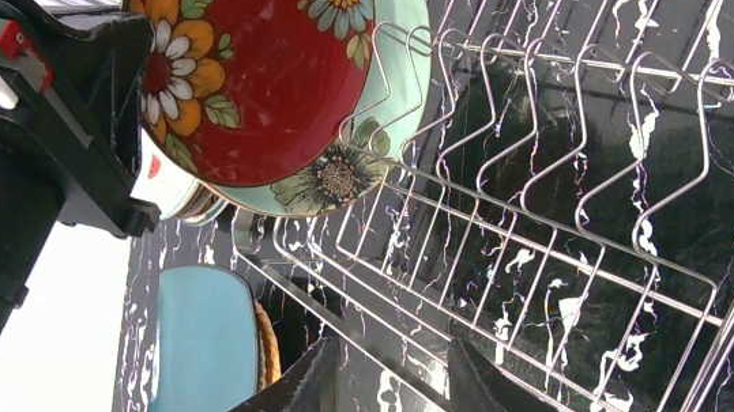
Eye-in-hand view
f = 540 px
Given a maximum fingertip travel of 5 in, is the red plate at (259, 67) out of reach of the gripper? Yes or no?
yes

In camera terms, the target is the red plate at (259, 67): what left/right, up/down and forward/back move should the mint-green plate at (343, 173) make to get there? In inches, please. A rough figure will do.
left: 2 in, up: 2 in, back: 4 in

